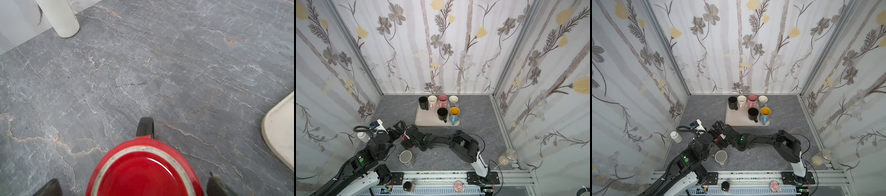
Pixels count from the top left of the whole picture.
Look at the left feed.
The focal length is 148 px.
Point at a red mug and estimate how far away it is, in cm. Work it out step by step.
Position in the image: (145, 192)
Edges: (90, 178), (197, 178)
Apparent size = 197 − 90 = 107 px
Actual size ≈ 7.6 cm
Depth = focal length × actual size ÷ apparent size = 148 × 7.6 ÷ 107 = 10.5 cm
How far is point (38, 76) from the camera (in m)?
0.279
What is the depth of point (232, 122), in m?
0.193
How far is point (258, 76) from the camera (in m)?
0.215
